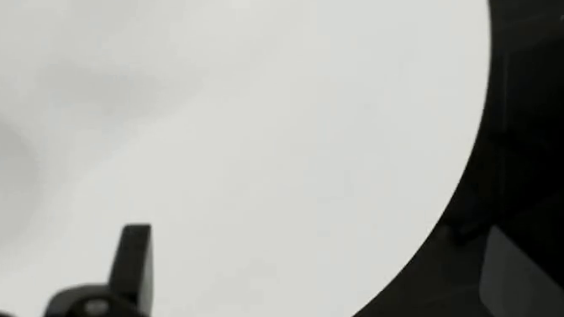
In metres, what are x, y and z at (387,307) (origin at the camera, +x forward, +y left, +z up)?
(1.800, -0.296, -0.426)

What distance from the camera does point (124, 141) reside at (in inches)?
18.79

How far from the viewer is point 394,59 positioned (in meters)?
0.520

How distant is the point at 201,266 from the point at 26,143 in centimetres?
19.7

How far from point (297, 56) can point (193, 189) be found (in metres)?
0.139

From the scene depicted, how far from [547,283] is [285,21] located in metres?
0.364

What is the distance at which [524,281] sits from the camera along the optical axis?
0.148 meters

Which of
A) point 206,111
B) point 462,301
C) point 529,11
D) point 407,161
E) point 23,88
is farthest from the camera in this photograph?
point 462,301

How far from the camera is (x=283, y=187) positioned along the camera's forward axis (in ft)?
1.793

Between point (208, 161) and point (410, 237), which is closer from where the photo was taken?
point (208, 161)

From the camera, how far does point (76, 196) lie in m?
0.486

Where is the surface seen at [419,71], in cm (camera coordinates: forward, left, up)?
(53.3, -11.1, 7.2)

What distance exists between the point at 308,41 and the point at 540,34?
1400mm

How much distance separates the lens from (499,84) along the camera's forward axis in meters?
1.753

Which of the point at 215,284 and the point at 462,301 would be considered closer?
the point at 215,284

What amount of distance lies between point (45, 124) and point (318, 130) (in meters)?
0.223

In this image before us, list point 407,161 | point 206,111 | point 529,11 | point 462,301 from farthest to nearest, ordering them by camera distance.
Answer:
point 462,301 > point 529,11 > point 407,161 > point 206,111

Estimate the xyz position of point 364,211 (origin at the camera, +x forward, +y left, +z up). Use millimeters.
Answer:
(588, -75, -50)

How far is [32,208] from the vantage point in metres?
0.479

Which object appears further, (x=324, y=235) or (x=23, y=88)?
(x=324, y=235)

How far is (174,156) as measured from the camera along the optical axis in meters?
0.498

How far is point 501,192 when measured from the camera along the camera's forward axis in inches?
68.45

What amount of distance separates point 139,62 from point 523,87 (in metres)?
1.533
